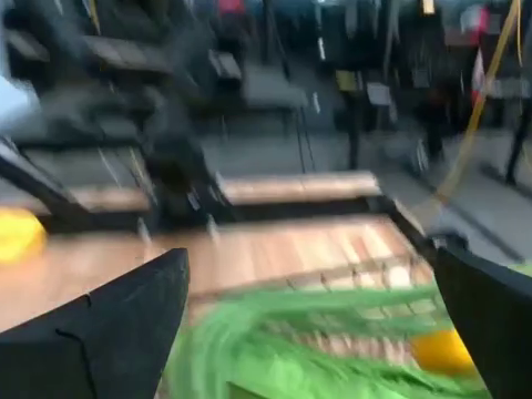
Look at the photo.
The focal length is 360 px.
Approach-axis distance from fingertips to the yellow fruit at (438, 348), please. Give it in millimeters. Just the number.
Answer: 93
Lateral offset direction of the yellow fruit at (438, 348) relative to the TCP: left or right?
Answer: right
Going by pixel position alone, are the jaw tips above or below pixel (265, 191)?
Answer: below
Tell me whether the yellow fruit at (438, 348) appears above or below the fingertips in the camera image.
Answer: below
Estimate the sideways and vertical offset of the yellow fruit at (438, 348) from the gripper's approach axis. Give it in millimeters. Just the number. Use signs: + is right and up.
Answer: [92, -122]
